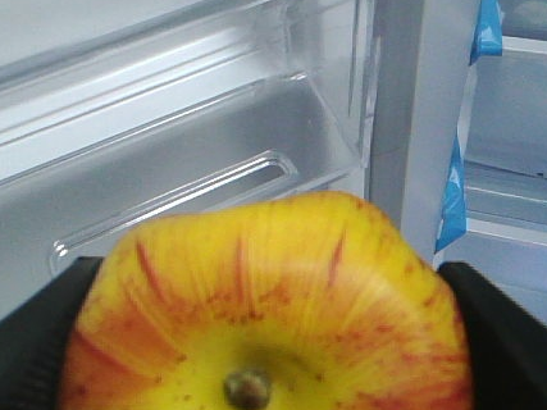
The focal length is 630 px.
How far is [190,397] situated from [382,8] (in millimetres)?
163

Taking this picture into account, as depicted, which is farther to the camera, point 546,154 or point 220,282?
point 546,154

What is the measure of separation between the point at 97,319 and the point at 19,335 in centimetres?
1.1

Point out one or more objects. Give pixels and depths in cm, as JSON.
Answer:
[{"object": "apple", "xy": [265, 341], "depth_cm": 8.9}]

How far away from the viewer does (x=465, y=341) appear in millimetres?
97

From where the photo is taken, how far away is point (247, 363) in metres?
0.087

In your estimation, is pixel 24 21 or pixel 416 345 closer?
pixel 416 345

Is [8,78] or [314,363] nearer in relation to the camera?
[314,363]

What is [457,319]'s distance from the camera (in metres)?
0.098

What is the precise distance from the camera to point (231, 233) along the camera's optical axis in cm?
9.5

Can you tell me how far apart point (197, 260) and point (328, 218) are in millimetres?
21

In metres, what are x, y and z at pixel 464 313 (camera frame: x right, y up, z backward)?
(0.030, -0.017, -0.101)

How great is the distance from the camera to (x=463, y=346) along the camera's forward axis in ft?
0.314

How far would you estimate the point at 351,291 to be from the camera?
0.090m

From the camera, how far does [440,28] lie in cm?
28.1

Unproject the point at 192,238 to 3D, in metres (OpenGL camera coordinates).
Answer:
(-0.012, -0.005, -0.096)

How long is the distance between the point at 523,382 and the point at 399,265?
2.2cm

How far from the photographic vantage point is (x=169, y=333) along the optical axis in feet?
0.299
